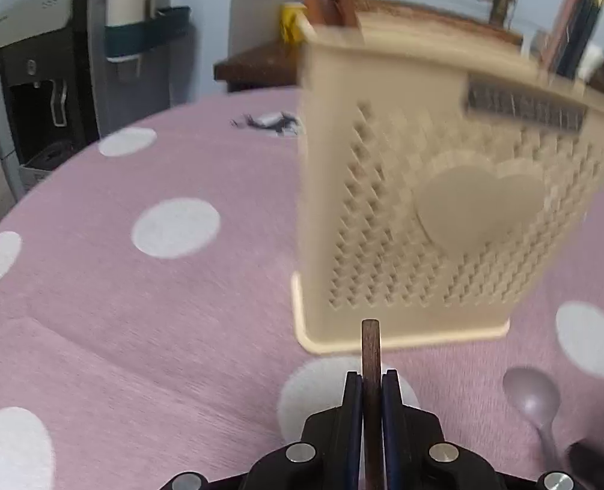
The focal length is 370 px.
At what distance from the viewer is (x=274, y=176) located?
0.33 metres

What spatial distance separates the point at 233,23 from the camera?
0.69 m

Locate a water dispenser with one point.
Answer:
[41, 84]

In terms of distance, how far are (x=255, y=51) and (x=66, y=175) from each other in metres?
0.57

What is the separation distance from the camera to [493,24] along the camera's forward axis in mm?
749

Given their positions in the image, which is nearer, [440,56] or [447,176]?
[440,56]

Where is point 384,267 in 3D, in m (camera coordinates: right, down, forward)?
(0.035, 0.009, 0.155)

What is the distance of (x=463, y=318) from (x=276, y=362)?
0.349 ft

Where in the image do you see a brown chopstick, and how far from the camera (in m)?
(372, 345), 0.128 m

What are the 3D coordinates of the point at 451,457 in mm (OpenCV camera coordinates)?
(30, 45, 63)

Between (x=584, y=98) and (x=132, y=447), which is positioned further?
(x=132, y=447)

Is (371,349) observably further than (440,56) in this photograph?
Yes

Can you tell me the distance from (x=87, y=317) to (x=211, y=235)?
0.11 meters

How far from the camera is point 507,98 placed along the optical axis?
3.92 inches

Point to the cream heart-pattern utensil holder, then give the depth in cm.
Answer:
(432, 222), 13.6 cm

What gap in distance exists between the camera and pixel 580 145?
110 millimetres

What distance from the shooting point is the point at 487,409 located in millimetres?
165

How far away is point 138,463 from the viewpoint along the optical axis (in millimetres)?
142

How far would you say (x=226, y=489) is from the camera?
2.61 inches

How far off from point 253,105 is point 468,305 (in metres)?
0.40
